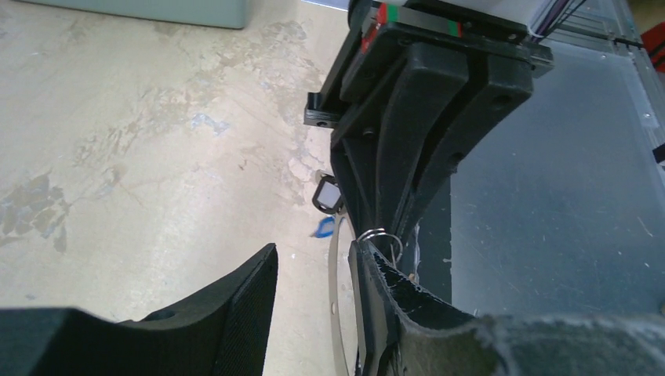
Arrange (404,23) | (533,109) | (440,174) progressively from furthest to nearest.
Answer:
1. (533,109)
2. (440,174)
3. (404,23)

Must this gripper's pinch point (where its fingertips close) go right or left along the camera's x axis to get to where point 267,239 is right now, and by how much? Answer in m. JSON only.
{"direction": "left", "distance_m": 0.084}

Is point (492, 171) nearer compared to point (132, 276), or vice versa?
point (132, 276)

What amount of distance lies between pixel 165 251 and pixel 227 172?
0.427 ft

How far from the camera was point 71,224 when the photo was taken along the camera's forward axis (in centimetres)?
40.9

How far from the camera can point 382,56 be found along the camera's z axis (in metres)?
0.12

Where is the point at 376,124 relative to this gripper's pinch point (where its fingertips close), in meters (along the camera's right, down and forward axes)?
(0.026, -0.056, 0.012)

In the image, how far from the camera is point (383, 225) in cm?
15.9

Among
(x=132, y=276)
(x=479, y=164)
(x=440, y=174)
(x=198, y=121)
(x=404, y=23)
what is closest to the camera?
(x=404, y=23)

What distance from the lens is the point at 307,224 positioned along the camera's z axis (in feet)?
1.50

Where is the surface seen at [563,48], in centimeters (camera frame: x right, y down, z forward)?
(49.5, -31.3, 73.1)

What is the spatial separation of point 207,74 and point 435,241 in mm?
447

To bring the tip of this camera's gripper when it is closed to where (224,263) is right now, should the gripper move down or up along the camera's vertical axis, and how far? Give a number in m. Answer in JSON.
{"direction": "down", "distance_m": 0.066}

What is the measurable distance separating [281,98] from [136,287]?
0.34 meters

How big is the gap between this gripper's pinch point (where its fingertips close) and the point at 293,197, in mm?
328

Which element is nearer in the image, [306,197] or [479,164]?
[306,197]

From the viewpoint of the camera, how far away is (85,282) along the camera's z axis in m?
0.38

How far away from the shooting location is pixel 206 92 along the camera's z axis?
1.752 feet

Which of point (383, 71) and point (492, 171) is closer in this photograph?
point (383, 71)

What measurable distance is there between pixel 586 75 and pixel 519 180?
1.181 ft

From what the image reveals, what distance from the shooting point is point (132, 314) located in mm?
374

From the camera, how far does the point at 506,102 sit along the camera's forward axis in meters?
0.12

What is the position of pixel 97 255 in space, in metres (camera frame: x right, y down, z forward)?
(-0.286, 0.077, 0.397)

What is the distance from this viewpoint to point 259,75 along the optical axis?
0.57 meters

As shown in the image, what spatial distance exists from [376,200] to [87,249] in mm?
405

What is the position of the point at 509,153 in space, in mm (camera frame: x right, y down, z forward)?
(287, -62, 561)

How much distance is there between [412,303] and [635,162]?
0.73m
